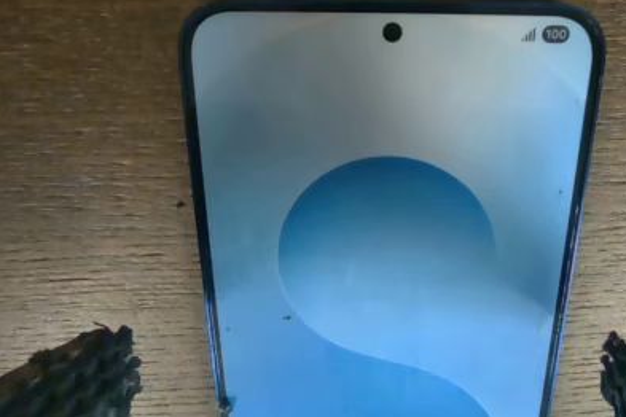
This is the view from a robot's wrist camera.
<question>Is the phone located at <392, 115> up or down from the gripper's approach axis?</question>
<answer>Up</answer>
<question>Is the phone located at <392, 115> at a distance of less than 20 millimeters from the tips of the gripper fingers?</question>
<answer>No</answer>
